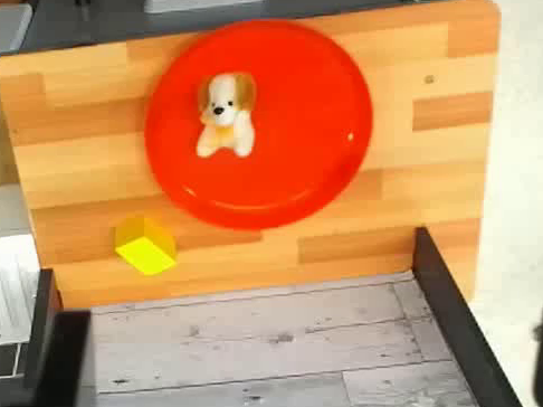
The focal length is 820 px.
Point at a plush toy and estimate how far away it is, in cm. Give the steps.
Pixel: (227, 97)
Endpoints: (226, 147), (228, 72)
Size in the image = √((228 - 226)² + (147 - 72)²) = 75 px
Physical size ≈ 5.6 cm
Depth = focal length · physical size / size in the image = 820 · 5.6 / 75 = 61.2 cm
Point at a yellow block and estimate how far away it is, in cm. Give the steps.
Pixel: (142, 240)
Endpoints: (119, 224), (172, 266)
Size in the image = √((172 - 119)² + (266 - 224)²) = 68 px
Physical size ≈ 5.9 cm
Depth = focal length · physical size / size in the image = 820 · 5.9 / 68 = 71.1 cm
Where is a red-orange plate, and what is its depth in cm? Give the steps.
Pixel: (262, 190)
Endpoints: (146, 124), (371, 124)
Size in the image = 371 - 146 = 225 px
Physical size ≈ 17.5 cm
Depth = focal length · physical size / size in the image = 820 · 17.5 / 225 = 63.8 cm
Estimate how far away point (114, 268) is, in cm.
74.7
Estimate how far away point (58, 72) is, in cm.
64.6
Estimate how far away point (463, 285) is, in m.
0.73
